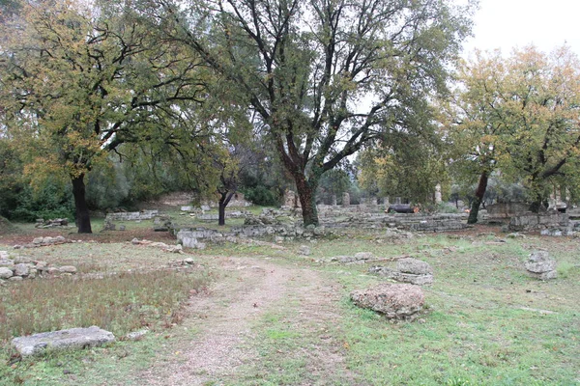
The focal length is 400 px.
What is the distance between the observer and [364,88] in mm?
17453

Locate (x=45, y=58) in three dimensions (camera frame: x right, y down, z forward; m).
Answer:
(-11.04, -6.10, 18.27)

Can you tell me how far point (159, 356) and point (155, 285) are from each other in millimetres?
3471

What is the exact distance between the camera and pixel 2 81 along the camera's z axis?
58.4ft

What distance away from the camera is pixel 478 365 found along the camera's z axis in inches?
189

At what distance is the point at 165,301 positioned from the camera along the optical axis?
6.96 metres

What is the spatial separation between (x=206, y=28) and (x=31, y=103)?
828 centimetres

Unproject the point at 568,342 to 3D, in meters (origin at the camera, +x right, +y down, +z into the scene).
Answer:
(3.92, 2.10, 5.68)

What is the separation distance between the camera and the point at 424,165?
2019cm

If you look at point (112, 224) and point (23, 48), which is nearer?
point (23, 48)

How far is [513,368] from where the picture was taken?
4734mm

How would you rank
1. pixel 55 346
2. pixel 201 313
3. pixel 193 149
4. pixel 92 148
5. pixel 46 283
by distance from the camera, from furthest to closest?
pixel 193 149
pixel 92 148
pixel 46 283
pixel 201 313
pixel 55 346

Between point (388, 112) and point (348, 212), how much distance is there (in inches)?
872

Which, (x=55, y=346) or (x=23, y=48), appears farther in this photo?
(x=23, y=48)

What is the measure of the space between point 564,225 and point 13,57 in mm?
31412

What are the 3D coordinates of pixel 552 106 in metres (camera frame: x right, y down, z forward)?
(15.80, -5.21, 24.33)

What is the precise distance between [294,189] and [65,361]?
3583 cm

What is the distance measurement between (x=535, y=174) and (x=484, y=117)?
4523mm

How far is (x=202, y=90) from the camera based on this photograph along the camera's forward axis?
1917 centimetres

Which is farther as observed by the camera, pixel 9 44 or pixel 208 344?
pixel 9 44

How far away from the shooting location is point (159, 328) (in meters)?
5.68

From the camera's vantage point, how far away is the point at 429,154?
66.3 feet

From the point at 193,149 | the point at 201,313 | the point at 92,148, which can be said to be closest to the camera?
the point at 201,313
